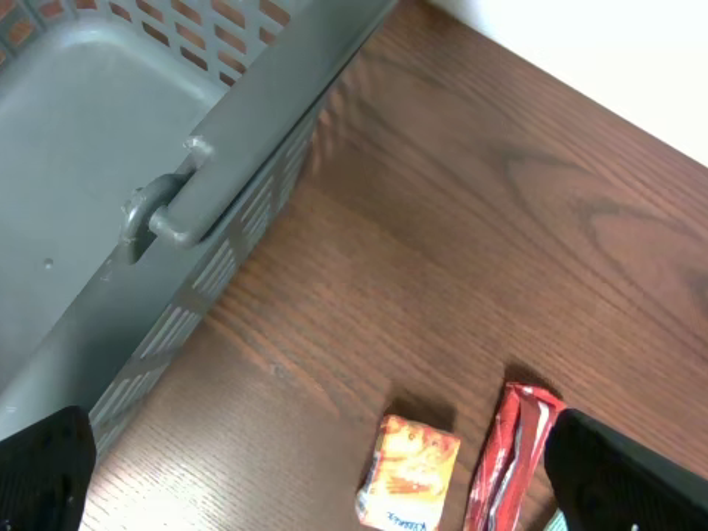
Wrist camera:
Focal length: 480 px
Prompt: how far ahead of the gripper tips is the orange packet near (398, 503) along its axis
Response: 5.8 inches.

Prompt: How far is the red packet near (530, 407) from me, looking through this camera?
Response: 13.7 inches.

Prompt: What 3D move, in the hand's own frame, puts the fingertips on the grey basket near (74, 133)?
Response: 6.8 inches to the left, 0.3 inches up, 10.9 inches forward.

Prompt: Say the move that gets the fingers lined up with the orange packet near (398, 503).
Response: 2.2 inches to the right, 8.3 inches down.

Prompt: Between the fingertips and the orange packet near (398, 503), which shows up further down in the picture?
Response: The orange packet near (398, 503).

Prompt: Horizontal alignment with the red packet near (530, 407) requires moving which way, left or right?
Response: Right.

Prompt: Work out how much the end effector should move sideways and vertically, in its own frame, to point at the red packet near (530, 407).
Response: 6.1 inches to the right, 6.8 inches down.

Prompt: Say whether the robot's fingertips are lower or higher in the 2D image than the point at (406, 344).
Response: Lower.

